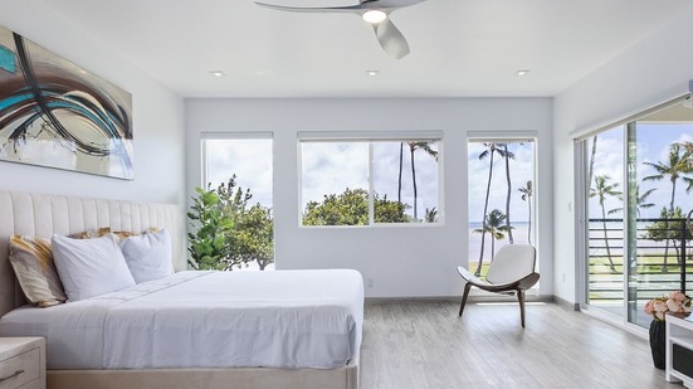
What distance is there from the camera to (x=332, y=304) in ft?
8.63

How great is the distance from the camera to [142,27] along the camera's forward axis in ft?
12.2

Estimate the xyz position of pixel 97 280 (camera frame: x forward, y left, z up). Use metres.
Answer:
(3.04, 1.62, -0.56)

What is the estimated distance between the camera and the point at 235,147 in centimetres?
592

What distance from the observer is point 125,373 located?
262 cm

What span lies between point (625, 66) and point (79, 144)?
4.70 m

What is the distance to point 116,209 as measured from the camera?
398cm

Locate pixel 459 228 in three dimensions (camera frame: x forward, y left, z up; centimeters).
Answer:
(564, -146, -44)

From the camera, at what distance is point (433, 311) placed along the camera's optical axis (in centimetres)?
503

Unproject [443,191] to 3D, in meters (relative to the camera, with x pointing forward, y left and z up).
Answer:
(5.72, -1.26, 0.03)

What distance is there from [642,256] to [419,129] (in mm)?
2888

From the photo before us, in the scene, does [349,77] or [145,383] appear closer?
[145,383]

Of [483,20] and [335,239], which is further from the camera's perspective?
[335,239]

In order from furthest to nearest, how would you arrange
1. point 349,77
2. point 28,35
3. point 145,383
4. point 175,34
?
point 349,77
point 175,34
point 28,35
point 145,383

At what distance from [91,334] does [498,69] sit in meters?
4.16

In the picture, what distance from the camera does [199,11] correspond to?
3.42 metres

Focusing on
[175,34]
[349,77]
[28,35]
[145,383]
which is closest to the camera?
[145,383]

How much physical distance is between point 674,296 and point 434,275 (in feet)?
9.70

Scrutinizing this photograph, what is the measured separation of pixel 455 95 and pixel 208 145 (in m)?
3.21

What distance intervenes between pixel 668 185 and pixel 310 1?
320 centimetres

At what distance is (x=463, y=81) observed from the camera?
500 cm

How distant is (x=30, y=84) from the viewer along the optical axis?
315 cm

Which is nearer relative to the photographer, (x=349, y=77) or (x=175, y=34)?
(x=175, y=34)
